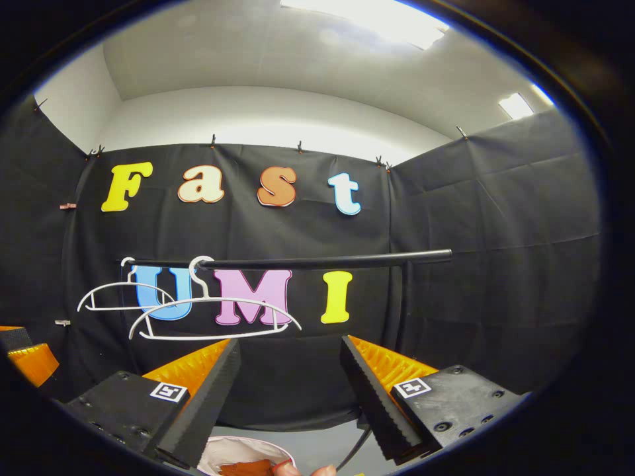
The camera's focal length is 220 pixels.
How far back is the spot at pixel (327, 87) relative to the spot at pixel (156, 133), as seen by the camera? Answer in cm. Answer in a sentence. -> With the spot at pixel (156, 133) set to zero depth, the spot at pixel (327, 87) sits at 81 cm.
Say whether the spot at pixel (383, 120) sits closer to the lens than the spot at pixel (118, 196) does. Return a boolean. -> False
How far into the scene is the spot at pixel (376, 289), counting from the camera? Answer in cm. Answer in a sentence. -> The camera is separated from the spot at pixel (376, 289) by 118 cm.
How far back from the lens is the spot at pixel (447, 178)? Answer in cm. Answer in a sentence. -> The spot at pixel (447, 178) lies at roughly 107 cm from the camera.
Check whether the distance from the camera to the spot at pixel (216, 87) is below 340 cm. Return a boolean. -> True
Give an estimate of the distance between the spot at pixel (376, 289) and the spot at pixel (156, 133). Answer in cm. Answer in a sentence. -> The spot at pixel (376, 289) and the spot at pixel (156, 133) sit about 189 cm from each other.
